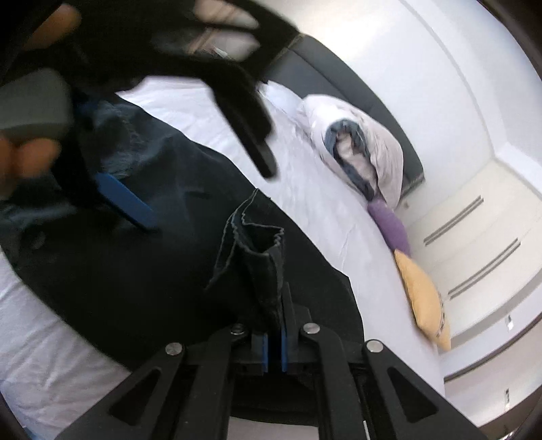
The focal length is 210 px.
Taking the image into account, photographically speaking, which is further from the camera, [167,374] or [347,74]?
[347,74]

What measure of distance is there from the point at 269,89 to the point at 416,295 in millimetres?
1794

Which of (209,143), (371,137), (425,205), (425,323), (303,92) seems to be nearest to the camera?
(209,143)

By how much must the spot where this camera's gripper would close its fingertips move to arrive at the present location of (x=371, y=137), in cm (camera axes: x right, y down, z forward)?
(69.7, -69.4, 107.8)

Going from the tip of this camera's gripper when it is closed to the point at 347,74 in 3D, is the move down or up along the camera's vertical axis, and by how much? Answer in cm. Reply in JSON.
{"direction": "up", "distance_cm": 161.9}

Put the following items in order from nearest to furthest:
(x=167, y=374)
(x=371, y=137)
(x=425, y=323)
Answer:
(x=167, y=374) < (x=425, y=323) < (x=371, y=137)

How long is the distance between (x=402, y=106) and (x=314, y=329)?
2644 mm

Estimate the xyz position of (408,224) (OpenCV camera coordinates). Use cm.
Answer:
(215.5, -13.6, 272.6)

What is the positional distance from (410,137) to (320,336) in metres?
2.754

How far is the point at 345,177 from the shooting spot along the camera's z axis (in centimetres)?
126.6

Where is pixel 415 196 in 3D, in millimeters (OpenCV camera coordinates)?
(2103, -536, 2433)

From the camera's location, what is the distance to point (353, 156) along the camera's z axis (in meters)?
1.204

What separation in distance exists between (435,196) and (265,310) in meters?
3.362

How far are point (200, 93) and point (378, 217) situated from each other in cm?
118.1

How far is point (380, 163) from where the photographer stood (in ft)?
4.335

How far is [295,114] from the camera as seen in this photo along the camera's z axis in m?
1.284

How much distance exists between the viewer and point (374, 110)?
1719 mm

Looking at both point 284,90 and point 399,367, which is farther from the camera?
point 284,90

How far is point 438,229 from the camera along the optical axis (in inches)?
86.85

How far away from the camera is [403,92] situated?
1.576 m

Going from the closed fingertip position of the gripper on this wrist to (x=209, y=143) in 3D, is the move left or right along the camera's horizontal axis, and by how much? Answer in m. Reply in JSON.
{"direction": "left", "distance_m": 0.138}

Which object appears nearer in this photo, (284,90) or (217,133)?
(217,133)

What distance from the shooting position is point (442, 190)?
87.75 inches

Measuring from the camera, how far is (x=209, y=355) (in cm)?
6.7

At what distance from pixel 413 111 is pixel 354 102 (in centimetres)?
81.1

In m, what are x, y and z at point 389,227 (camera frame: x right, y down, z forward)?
(0.764, -0.034, 1.173)

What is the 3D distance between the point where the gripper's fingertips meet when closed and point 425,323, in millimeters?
1138
